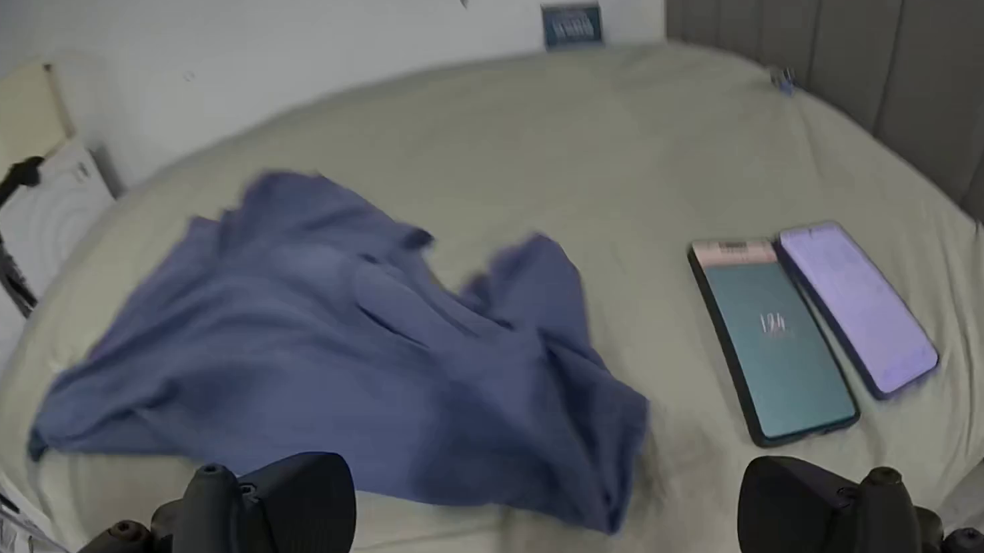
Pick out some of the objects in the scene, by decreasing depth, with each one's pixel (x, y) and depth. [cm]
1. dark blue box: [570, 25], 95.9 cm
2. black smartphone: [790, 384], 19.2 cm

